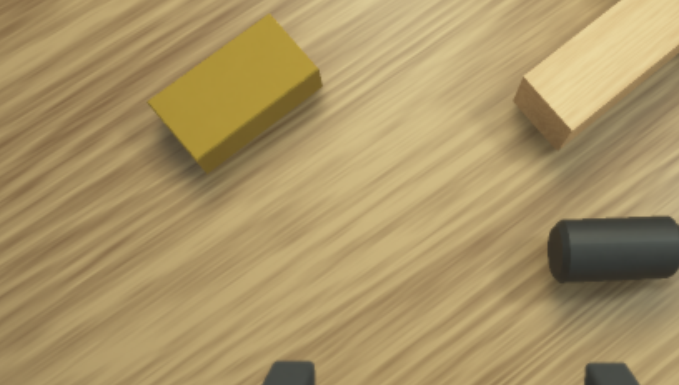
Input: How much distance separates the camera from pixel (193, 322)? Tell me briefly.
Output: About 0.270 m.
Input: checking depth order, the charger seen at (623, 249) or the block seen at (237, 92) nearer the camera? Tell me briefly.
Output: Closer: the charger
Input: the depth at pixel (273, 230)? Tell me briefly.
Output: Maybe 0.278 m.
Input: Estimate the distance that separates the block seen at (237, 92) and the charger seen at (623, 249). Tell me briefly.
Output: Estimated: 0.158 m.
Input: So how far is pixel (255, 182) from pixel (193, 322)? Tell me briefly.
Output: The distance is about 0.060 m.
